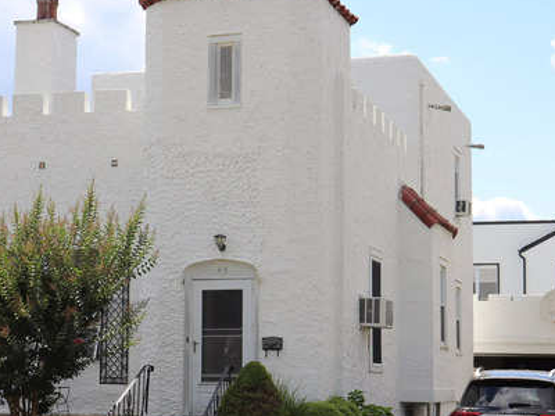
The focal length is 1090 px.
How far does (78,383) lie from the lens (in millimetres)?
17175

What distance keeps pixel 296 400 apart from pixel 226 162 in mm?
3651

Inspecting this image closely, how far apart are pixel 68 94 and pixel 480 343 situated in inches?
622

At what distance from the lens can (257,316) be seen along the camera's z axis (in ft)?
52.2

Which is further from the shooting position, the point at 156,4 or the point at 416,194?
the point at 416,194

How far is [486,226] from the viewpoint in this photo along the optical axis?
4141 centimetres

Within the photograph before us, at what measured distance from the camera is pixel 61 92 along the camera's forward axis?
748 inches

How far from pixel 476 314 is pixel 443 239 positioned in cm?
839

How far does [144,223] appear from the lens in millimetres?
16778

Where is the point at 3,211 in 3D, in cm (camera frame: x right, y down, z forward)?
(-450, 6, 1775)

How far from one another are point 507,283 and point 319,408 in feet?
88.9

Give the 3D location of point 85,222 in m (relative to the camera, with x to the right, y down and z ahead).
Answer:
(-2.57, 0.19, 14.49)

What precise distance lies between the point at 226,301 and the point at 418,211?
18.9 feet

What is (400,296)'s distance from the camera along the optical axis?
20487 mm

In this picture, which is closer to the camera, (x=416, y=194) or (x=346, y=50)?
(x=346, y=50)

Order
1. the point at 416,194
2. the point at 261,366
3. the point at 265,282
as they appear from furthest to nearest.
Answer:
the point at 416,194 > the point at 265,282 > the point at 261,366

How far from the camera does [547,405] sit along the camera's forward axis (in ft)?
49.9

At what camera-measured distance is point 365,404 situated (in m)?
17.5

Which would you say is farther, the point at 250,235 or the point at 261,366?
the point at 250,235

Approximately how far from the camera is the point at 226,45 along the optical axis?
54.7 feet

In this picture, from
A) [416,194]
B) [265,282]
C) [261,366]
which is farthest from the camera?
[416,194]

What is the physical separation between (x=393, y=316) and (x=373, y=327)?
80.4 inches

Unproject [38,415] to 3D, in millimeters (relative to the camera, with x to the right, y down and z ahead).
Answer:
(-3202, 2775, 14445)
